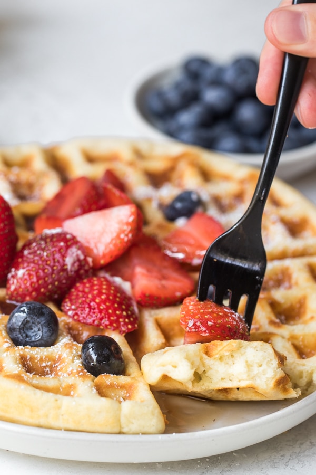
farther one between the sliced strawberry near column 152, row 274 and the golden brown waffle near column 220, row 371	the sliced strawberry
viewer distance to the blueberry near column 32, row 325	0.276 metres
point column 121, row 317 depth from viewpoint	0.288 metres
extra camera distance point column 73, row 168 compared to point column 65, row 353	0.105 metres
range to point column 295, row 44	0.273 metres
